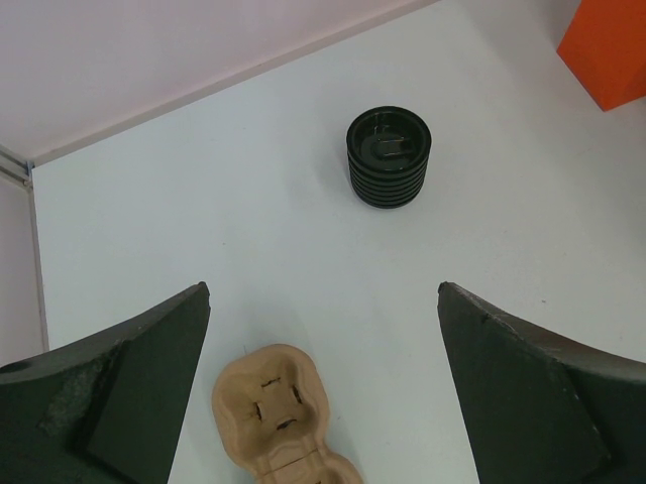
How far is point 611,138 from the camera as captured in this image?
0.477m

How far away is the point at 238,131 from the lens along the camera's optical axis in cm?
56.2

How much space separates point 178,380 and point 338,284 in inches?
13.93

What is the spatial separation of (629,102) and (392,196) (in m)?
0.330

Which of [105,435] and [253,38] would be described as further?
[253,38]

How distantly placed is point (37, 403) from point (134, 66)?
0.593 m

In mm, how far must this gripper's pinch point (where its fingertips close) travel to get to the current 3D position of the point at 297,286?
328

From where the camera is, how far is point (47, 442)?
0.211ft

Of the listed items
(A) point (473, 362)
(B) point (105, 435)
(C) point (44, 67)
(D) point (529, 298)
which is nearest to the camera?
(B) point (105, 435)

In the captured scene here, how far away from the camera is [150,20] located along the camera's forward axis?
49.4cm

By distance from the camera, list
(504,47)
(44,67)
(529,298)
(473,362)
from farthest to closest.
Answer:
(504,47) > (44,67) > (529,298) > (473,362)

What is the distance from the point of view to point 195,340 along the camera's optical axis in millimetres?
135

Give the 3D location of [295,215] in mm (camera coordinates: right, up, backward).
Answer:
(-40, 38, -506)

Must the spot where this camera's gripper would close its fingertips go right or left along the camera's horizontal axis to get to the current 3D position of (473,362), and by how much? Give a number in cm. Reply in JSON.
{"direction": "right", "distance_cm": 4.5}

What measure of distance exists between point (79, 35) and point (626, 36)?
0.632 meters

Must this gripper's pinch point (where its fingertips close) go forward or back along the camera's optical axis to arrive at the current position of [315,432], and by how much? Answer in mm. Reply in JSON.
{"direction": "forward", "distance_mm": 215}

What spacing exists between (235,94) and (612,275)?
1.775 ft

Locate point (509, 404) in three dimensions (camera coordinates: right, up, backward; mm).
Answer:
(43, -38, -93)

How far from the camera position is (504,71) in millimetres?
531

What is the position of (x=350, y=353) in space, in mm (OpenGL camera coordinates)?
(27, -121, -440)

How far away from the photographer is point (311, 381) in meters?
0.380

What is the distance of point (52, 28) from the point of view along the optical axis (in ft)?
1.516

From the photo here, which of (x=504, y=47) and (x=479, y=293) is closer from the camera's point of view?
(x=479, y=293)

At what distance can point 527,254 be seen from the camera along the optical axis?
0.447 metres

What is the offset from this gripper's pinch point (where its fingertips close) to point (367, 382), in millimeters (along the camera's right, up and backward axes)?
(47, -132, -278)

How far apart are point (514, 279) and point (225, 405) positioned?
0.336 meters

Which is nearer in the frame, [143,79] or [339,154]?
[339,154]
